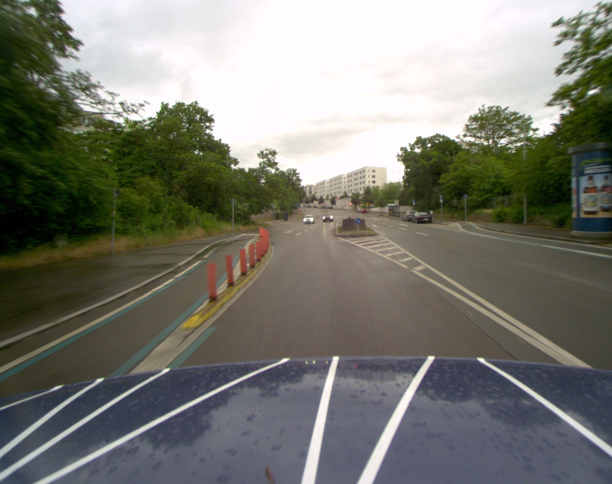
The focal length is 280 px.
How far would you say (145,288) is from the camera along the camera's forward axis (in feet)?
23.8

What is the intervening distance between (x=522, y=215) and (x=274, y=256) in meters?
21.8

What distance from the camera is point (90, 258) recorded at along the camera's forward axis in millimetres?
12026

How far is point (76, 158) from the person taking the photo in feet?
36.2

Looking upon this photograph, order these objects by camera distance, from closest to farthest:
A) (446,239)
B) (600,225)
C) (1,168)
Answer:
(1,168) < (600,225) < (446,239)

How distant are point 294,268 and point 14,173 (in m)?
7.83

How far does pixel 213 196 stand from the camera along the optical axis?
2994 centimetres

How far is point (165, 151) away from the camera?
32.5 m

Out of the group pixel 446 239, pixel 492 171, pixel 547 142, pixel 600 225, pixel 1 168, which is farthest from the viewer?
pixel 492 171

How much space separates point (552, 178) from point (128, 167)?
37.9 m

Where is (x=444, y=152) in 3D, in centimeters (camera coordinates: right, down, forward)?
(2420, -1552, 4524)

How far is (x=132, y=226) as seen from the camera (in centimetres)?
1602

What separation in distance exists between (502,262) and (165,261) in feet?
38.0

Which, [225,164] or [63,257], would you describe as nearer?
[63,257]

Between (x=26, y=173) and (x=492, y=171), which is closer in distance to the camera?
(x=26, y=173)

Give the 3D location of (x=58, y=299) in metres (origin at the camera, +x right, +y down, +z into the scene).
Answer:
(-5.00, 1.12, 6.54)

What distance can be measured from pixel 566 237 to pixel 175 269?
17673mm

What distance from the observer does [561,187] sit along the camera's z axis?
18.0m

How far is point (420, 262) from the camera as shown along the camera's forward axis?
893 cm

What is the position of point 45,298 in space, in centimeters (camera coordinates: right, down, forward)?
(-535, 112, 669)

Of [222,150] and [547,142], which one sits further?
[222,150]

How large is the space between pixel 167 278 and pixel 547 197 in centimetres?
2719

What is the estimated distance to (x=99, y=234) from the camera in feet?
47.1
